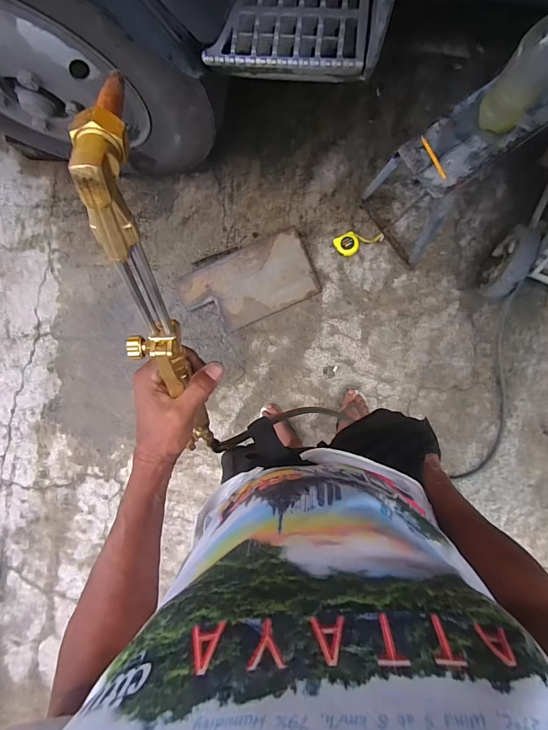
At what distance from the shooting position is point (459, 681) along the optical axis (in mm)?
182

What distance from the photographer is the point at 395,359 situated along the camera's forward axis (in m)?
1.343

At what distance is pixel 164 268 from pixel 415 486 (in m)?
1.196

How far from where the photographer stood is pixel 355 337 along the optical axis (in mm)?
1359

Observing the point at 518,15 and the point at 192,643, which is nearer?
the point at 192,643

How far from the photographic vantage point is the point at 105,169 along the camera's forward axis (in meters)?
0.185

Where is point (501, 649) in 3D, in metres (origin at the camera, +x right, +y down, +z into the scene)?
(0.121, 0.151, 0.198)

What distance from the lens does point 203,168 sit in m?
1.378

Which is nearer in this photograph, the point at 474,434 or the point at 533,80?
the point at 533,80

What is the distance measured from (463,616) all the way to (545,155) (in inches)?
59.29

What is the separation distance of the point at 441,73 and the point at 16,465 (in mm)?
2143

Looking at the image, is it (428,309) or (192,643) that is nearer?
(192,643)

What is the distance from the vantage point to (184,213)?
55.24 inches

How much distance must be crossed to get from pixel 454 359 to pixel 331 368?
0.433 meters

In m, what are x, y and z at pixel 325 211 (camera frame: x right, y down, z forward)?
(0.188, -0.557, 1.355)

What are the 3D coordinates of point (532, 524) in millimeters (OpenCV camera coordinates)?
(904, 555, 1303)

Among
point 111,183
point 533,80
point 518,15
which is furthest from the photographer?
point 518,15

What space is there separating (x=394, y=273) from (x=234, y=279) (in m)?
0.576

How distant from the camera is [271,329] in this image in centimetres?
139.8

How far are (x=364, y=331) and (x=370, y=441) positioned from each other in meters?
0.827

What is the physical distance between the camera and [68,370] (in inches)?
57.35

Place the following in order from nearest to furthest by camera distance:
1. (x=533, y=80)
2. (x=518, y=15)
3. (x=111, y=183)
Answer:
(x=111, y=183)
(x=533, y=80)
(x=518, y=15)

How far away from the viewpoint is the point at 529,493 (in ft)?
4.238
